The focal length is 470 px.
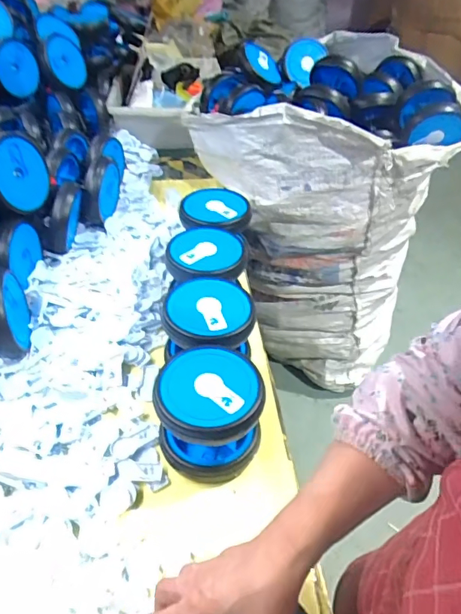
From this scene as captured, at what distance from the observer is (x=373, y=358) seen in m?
1.515

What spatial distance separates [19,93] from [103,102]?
0.686ft

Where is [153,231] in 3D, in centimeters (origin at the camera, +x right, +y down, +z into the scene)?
(-15.8, -15.5, 95.4)

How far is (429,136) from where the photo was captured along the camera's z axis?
3.248 feet

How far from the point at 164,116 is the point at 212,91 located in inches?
7.89

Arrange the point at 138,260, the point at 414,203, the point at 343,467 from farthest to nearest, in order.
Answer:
the point at 414,203 > the point at 138,260 > the point at 343,467

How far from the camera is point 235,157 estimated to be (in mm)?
1017

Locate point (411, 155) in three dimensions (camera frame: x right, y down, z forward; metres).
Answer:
(0.378, -0.315, 0.970)

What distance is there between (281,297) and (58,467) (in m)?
0.866

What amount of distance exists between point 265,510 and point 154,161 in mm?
973

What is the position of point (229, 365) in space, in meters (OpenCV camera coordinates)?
(-0.001, 0.074, 0.586)

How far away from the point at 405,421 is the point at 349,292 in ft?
3.277

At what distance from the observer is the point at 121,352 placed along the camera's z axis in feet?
2.363

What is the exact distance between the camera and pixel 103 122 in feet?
4.123

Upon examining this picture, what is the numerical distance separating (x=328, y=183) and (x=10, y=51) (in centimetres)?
80.2

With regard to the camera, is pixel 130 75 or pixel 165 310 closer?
pixel 165 310

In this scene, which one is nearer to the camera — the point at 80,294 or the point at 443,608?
the point at 443,608

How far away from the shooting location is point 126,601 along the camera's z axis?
1.603 ft

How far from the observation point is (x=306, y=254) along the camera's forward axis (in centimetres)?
113.8

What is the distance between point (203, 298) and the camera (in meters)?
0.670

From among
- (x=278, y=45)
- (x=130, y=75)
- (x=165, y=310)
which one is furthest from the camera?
(x=278, y=45)

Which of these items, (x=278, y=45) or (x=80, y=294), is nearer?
(x=80, y=294)

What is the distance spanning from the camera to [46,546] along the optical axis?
52.3 centimetres
